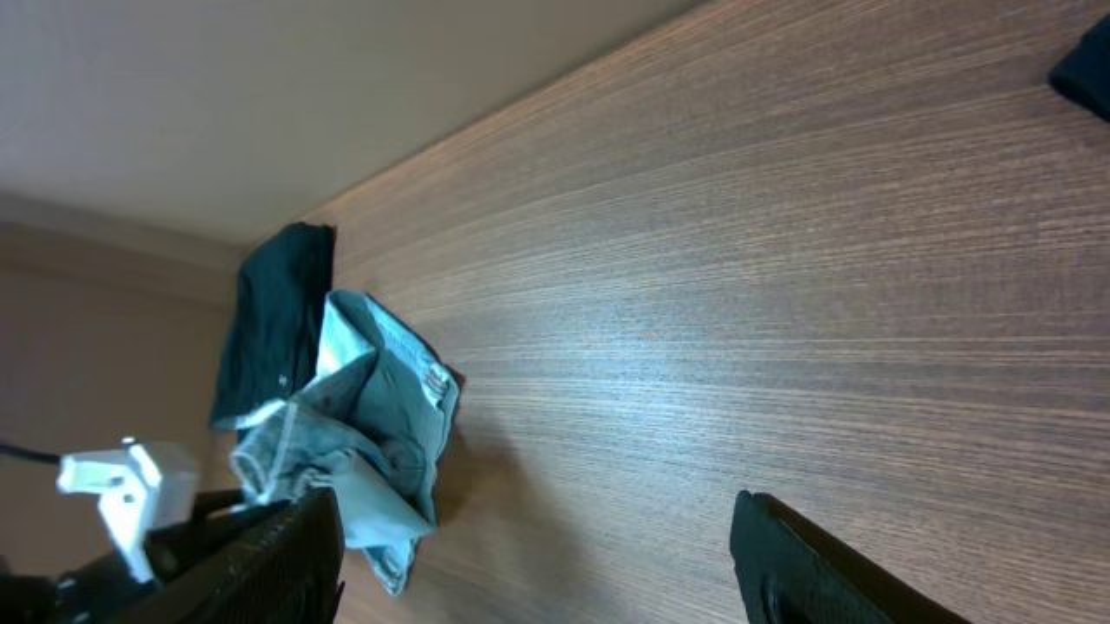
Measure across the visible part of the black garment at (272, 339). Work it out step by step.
Actual span ≈ 22.6 cm
Edges: (260, 402), (295, 224)
Span in the image = √((295 − 260)² + (402 − 224)²) = 181 px
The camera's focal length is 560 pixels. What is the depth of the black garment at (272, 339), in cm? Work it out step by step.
Depth = focal length × actual span / span in the image = 560 × 22.6 / 181 = 69.9 cm
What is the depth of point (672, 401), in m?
0.316
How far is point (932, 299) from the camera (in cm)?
23.3
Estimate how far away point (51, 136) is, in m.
0.576
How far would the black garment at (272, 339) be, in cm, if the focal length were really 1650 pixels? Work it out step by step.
Depth = focal length × actual span / span in the image = 1650 × 22.6 / 181 = 206.0 cm
